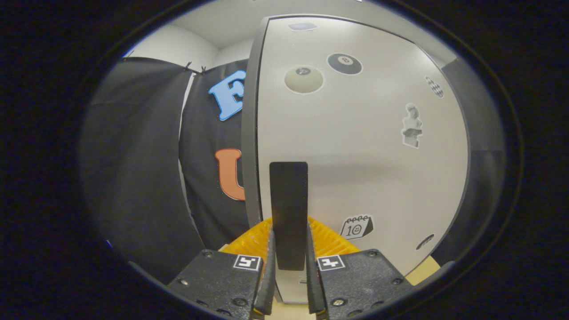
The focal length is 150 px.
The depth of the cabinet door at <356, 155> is 14.3 cm.
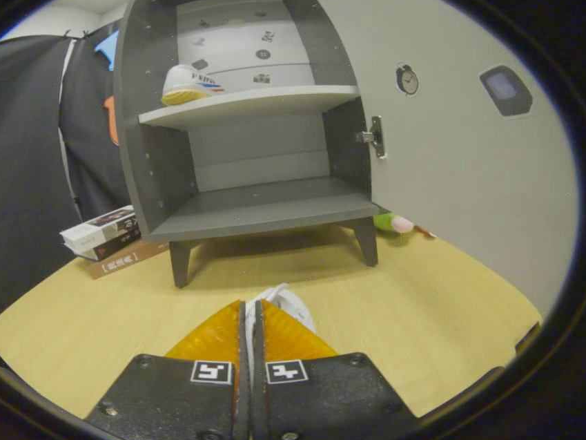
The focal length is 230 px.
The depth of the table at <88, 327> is 21.2 cm.
